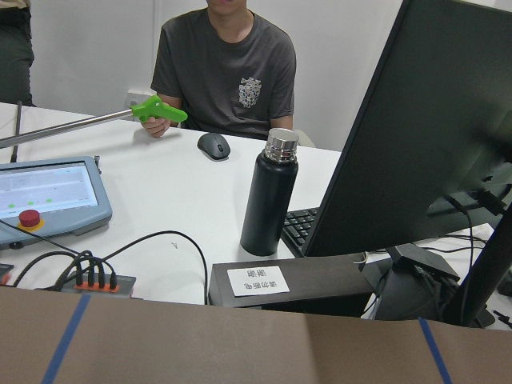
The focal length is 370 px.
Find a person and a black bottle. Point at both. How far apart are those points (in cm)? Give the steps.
Person: at (225, 65), depth ≈ 118.5 cm
Black bottle: at (270, 193), depth ≈ 59.1 cm
Gap across the image ≈ 42.5 cm
Depth gap = 118.5 - 59.1 = 59.4 cm
Straight-line distance = √(gap across the image² + depth gap²) = √(42.5² + 59.4²) = 73.0 cm
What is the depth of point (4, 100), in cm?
111.4
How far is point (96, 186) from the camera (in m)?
0.684
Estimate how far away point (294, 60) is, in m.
1.241
